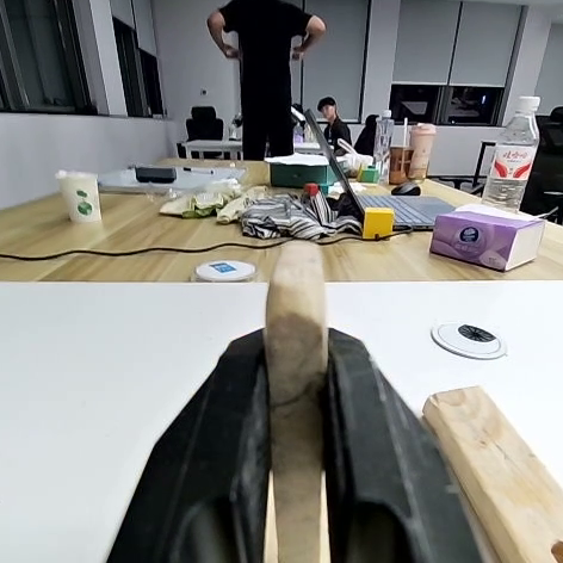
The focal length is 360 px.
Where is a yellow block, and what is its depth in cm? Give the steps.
Position in the image: (378, 217)
Endpoints: (378, 208), (378, 237)
Span in pixels = 237 − 208 = 29 px
Actual span ≈ 4.3 cm
Distance = focal length × actual span / span in pixels = 360 × 4.3 / 29 = 53.4 cm
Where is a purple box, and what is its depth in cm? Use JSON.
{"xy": [482, 235], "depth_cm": 43.4}
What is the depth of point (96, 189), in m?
0.57
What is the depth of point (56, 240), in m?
0.48
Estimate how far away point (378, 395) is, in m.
0.06
